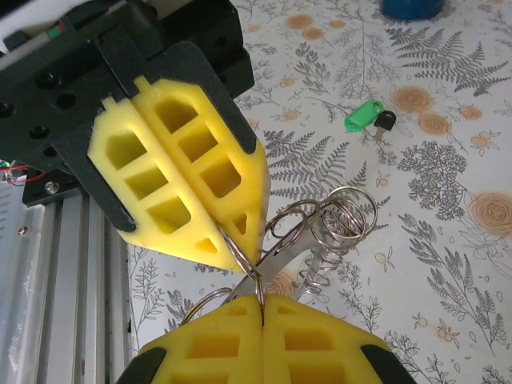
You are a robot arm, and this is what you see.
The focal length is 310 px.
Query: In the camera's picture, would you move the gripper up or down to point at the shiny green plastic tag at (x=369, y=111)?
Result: In the camera picture, the vertical way to aim at the shiny green plastic tag at (x=369, y=111) is up.
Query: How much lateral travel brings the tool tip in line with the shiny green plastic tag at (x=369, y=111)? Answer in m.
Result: The side offset from the fingertips to the shiny green plastic tag at (x=369, y=111) works out to 0.117 m right.
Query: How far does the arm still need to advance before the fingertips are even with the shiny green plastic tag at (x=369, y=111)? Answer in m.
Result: The approach-axis offset between the TCP and the shiny green plastic tag at (x=369, y=111) is 0.260 m.
